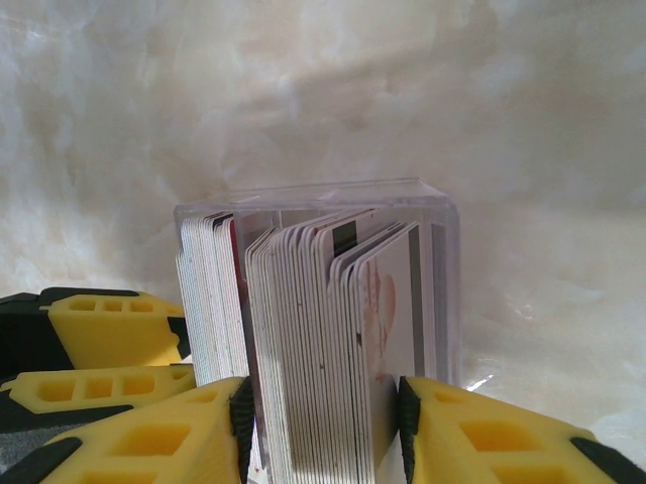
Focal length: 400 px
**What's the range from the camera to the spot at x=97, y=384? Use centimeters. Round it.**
The depth is 13 cm.

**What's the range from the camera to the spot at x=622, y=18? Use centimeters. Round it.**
The depth is 11 cm.

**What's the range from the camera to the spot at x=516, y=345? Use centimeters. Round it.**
The depth is 14 cm.

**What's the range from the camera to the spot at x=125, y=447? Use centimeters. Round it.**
The depth is 7 cm.

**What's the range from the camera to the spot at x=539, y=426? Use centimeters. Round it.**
The depth is 7 cm.

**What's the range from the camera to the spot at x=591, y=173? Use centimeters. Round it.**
The depth is 12 cm.

